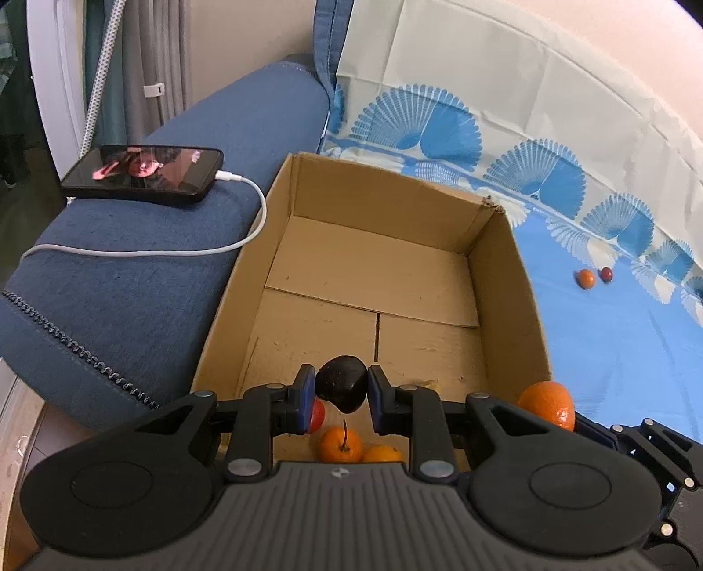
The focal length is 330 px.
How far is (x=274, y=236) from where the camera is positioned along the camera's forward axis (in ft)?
1.221

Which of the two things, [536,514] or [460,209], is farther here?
[460,209]

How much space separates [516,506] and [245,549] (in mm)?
48

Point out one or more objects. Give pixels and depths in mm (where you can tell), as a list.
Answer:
- small red fruit (606,273): 537 mm
- cardboard box (497,246): 382 mm
- blue sheet (615,352): 436 mm
- small orange fruit (585,278): 509 mm
- stem (345,432)
- white cable (241,243)

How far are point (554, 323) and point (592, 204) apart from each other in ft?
1.326

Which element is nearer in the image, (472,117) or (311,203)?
(311,203)

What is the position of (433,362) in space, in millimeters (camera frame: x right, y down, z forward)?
(101, 77, 351)

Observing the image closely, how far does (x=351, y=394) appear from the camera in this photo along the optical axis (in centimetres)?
12.7

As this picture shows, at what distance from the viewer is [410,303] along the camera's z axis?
0.395m

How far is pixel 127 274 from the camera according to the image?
0.648ft

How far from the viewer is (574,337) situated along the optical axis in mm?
443

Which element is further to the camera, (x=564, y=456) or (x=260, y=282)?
(x=260, y=282)

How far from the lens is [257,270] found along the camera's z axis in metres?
0.317

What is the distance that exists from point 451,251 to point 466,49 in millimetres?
418

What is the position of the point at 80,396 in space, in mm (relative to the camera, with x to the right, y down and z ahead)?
(-163, 64, 146)

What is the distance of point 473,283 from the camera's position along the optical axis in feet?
1.404

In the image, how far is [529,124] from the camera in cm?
53.5
